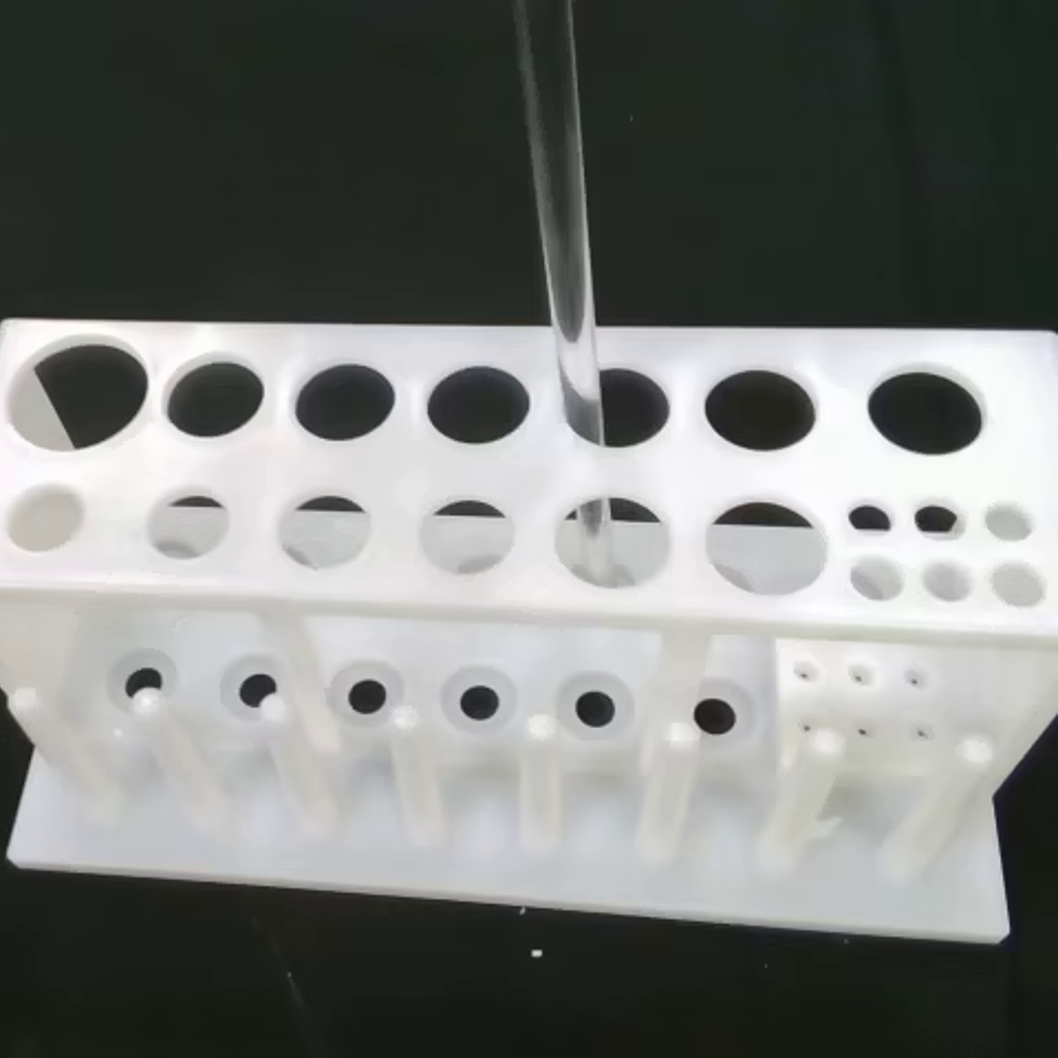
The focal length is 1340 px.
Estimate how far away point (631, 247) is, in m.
0.418
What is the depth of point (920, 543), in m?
0.252
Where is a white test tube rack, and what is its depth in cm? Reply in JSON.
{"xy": [364, 693], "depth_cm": 34.5}
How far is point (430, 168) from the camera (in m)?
0.445
